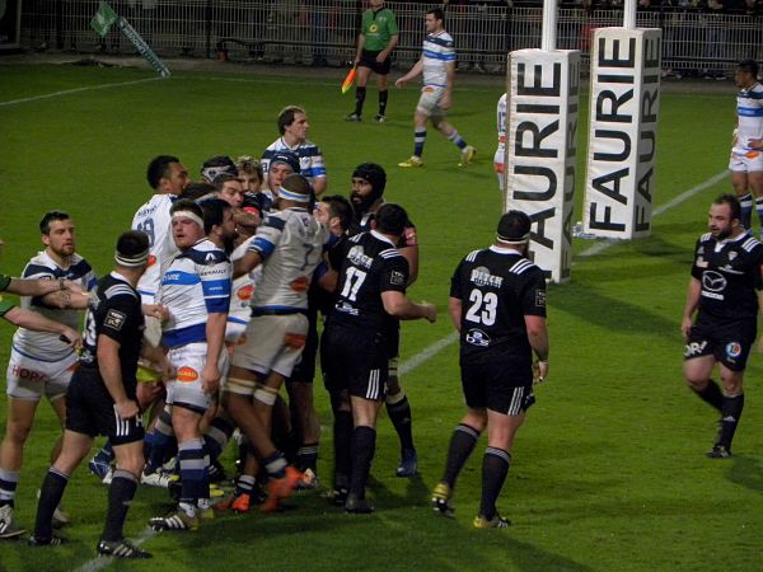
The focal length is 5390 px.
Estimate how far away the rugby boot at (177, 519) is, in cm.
3145.0
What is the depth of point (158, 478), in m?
33.295
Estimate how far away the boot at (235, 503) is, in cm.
3245.0
